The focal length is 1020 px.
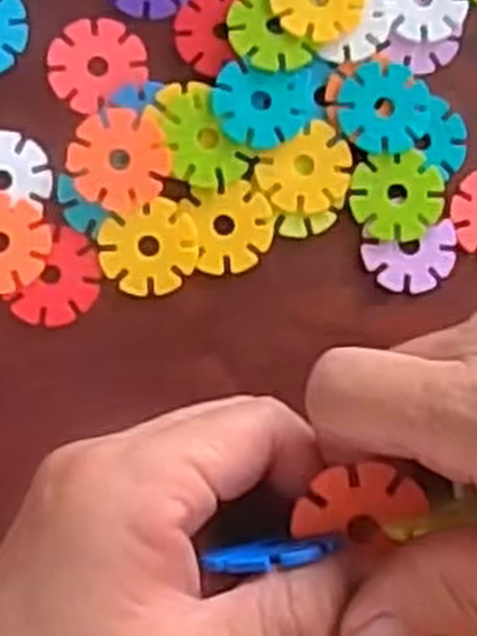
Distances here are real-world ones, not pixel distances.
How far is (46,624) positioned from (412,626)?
75 mm

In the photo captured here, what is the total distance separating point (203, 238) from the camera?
1.101 ft

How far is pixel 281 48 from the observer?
33.5 centimetres

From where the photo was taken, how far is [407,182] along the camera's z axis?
0.340m

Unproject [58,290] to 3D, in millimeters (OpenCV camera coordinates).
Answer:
(-58, -9, 333)

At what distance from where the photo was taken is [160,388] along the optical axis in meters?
0.337

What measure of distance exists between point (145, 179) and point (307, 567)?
6.07 inches

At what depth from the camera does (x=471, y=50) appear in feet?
1.144

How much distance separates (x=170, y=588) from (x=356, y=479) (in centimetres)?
4.8

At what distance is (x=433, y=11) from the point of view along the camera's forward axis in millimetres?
346

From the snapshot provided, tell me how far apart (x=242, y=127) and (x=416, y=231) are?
6.7 centimetres

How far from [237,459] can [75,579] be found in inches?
1.68

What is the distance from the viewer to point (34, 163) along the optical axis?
337mm

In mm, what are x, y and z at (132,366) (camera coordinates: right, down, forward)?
(-34, 16, 336)

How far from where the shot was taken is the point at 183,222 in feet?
1.098

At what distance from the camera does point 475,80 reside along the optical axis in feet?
1.141

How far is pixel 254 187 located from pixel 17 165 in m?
0.077

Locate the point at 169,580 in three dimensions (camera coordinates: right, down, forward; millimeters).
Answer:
(-15, 56, 221)
